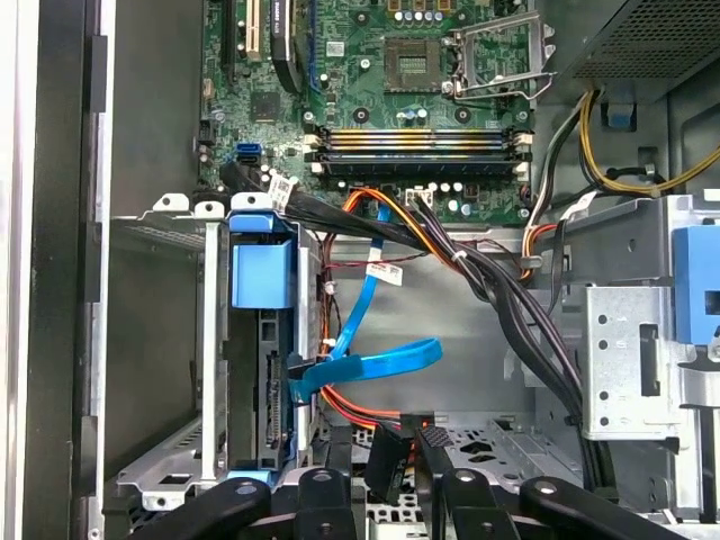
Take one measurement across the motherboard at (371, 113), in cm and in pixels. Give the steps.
Real size ≈ 24.3 cm
Edges: (201, 113), (531, 113)
Apparent size = 531 - 201 = 330 px
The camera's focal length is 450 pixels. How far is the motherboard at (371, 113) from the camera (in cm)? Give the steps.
Distance = focal length × real size / apparent size = 450 × 24.3 / 330 = 33.1 cm
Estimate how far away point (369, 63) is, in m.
0.328
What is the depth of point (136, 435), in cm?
22.8
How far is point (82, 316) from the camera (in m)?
0.173
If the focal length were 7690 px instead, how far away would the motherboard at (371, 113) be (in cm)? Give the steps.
Distance = focal length × real size / apparent size = 7690 × 24.3 / 330 = 566.3 cm
